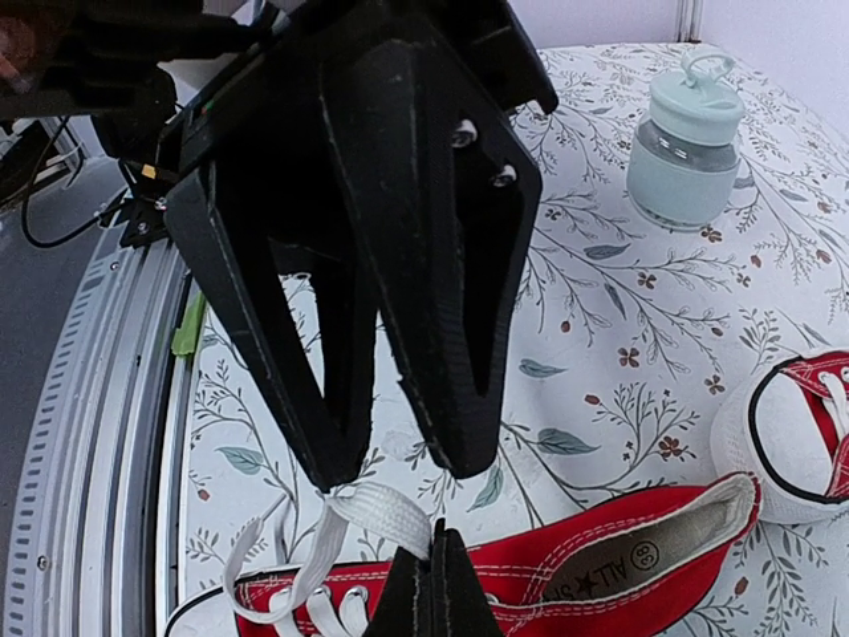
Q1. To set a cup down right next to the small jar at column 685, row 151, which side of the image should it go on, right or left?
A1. right

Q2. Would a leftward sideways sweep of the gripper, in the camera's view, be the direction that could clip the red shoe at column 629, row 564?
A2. no

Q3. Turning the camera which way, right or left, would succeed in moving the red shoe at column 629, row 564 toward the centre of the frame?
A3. right

